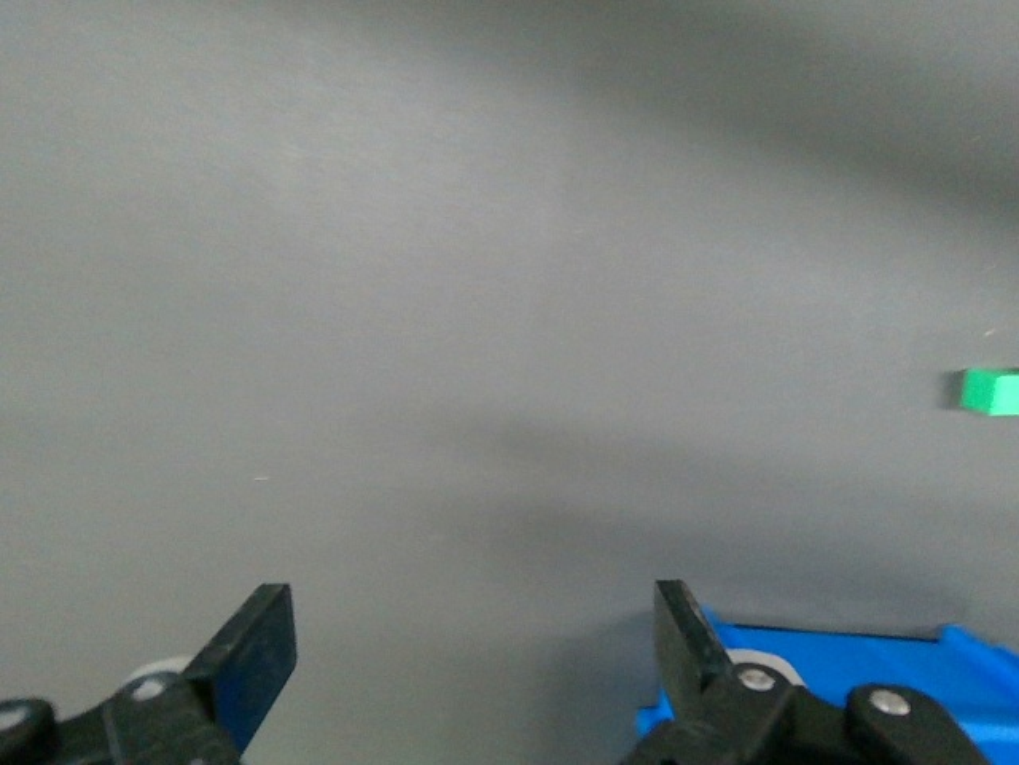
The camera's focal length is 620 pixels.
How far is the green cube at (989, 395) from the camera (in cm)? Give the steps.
Actual size ≈ 4.1 cm
Endpoints: (989, 370), (989, 415)
Size in the image = 415 − 370 = 45 px
Depth = focal length × actual size / size in the image = 620 × 4.1 / 45 = 56.5 cm
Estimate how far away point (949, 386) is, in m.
0.57
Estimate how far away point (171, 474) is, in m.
0.52
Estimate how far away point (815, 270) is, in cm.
54.1
